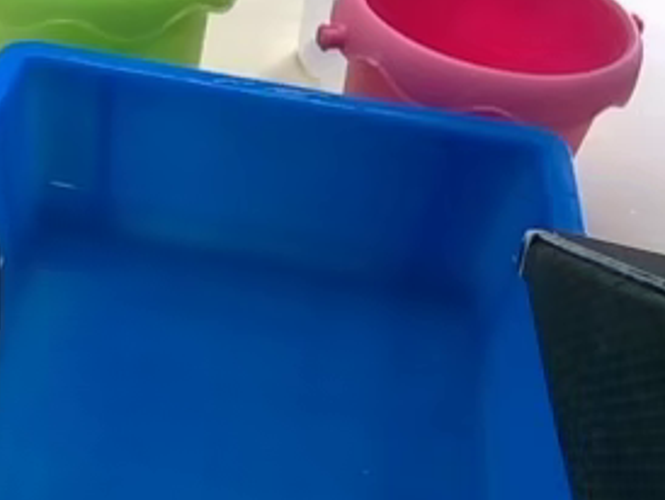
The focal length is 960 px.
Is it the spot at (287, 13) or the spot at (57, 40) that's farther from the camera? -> The spot at (287, 13) is deeper.
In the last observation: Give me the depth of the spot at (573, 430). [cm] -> Roughly 9.0cm from the viewpoint.
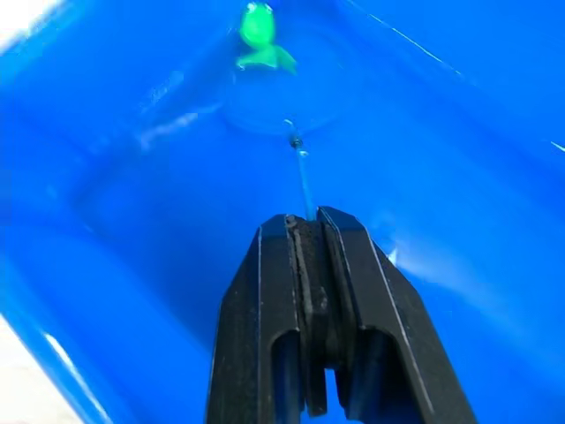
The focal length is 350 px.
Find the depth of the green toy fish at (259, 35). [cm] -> I'd estimate 16.0cm.
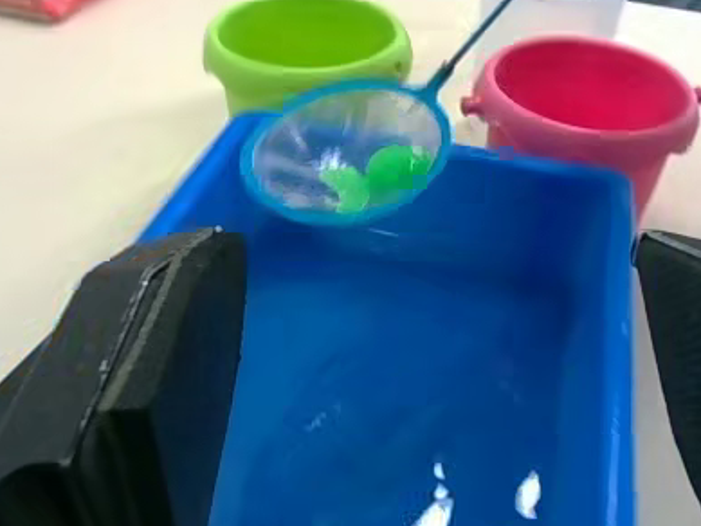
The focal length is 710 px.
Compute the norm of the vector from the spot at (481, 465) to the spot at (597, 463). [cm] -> Roughly 7.0cm.
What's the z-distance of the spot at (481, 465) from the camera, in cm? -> Its depth is about 26.8cm.
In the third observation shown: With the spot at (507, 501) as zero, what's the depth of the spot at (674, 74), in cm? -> Depth difference is 9.4cm.
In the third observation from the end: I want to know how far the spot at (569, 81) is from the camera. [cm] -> That's 32.2cm.
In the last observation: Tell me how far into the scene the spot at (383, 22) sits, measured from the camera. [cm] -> Looks like 39.8cm.
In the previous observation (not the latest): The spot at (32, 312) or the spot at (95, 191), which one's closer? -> The nearer one is the spot at (32, 312).
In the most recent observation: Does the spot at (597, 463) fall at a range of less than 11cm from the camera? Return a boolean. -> false
